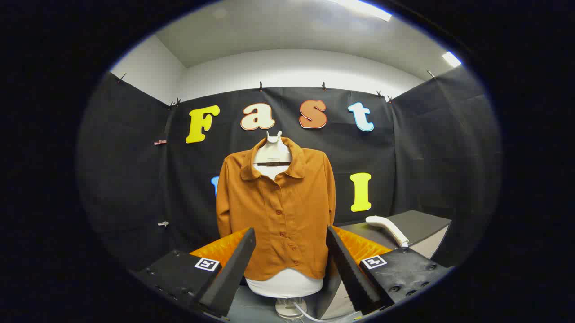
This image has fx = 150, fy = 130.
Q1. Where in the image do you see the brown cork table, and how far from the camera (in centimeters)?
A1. can't see any brown cork table

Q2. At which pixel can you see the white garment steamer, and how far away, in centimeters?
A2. (387, 229), 42 cm

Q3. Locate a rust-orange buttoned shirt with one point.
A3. (278, 215)

